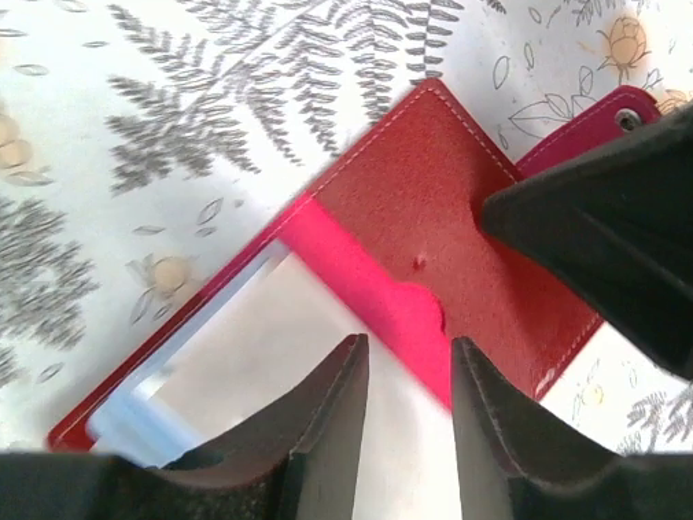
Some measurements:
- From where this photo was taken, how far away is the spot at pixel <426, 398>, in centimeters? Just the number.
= 18.9
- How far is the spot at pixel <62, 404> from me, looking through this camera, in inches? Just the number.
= 6.8
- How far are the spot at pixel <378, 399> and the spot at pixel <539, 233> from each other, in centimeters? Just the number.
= 7.1
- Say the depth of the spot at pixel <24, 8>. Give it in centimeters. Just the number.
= 17.6
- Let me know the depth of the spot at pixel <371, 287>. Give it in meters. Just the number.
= 0.186
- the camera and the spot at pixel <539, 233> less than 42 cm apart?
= Yes
